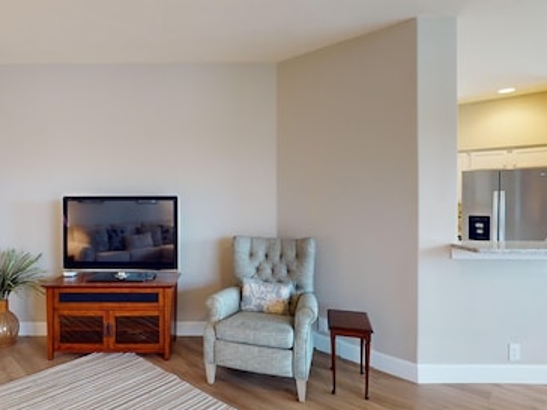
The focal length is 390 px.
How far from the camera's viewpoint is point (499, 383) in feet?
10.5

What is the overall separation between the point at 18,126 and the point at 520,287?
15.0 ft

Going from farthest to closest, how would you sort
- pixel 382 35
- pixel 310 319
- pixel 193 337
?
pixel 193 337 > pixel 382 35 > pixel 310 319

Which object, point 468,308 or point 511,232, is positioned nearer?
point 468,308

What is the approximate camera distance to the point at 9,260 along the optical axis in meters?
3.53

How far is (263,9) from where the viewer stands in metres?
2.77

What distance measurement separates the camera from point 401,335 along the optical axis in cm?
325

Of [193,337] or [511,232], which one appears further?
[511,232]

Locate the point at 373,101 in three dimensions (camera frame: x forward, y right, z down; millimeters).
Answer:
(3345, 783, -848)

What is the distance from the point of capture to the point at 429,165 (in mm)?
3142

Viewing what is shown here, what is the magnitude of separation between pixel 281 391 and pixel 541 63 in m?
4.08

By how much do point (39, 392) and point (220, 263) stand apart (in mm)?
1894

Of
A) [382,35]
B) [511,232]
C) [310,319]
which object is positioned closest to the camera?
[310,319]

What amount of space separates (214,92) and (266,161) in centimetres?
88

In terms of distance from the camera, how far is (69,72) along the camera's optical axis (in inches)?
145

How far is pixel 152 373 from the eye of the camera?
2.98 meters

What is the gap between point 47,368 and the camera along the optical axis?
2945 mm

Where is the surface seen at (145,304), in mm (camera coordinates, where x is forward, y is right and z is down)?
(3251, -1113, 848)

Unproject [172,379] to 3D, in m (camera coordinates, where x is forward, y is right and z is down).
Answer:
(2.90, -0.78, 1.31)

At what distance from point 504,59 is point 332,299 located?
2.88 metres

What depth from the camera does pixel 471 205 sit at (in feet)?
17.8

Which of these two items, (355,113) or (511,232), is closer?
(355,113)

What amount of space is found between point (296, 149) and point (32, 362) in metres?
2.99
